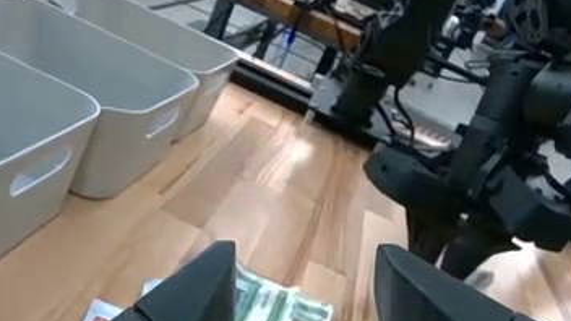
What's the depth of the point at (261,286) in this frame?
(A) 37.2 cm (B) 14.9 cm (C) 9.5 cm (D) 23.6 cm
A

